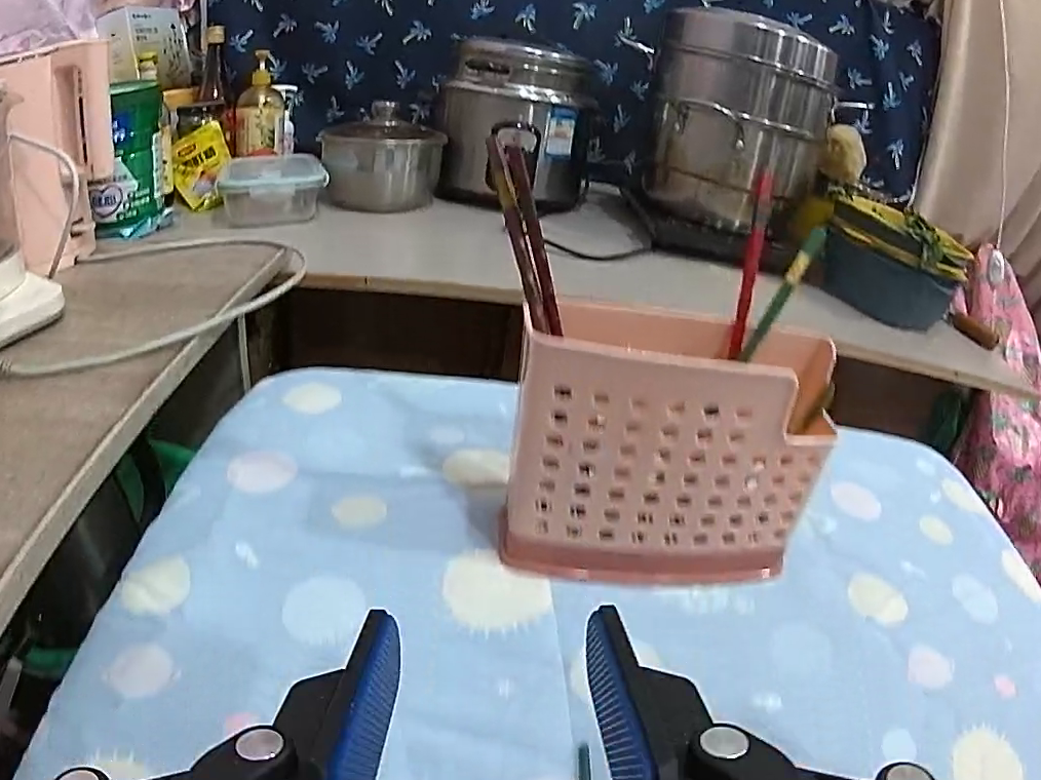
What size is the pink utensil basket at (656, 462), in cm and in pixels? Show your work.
Real size: about 15.8 cm
Edge pixels: (657, 582), (688, 315)
Size in pixels = sqrt((688 - 657)^2 + (582 - 315)^2) = 269 px
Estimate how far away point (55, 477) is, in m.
0.29
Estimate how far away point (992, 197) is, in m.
0.89
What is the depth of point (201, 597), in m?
0.32
